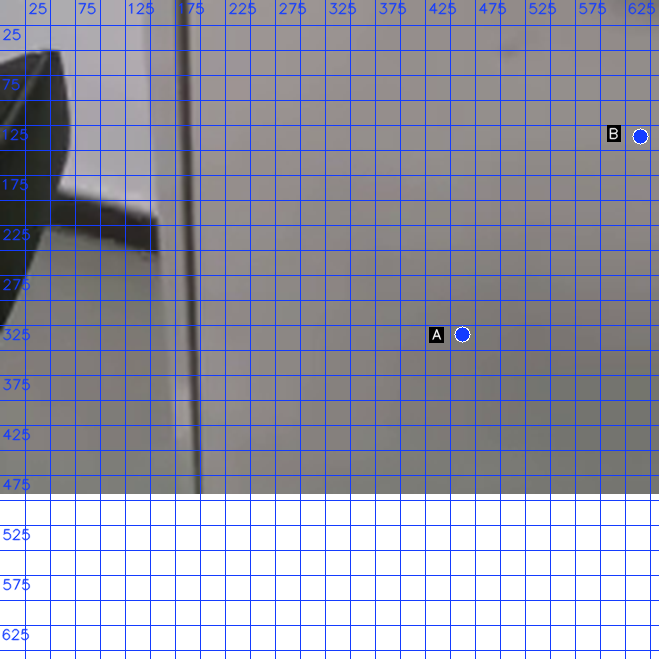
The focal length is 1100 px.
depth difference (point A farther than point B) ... 13.3 cm
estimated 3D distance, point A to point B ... 15.3 cm
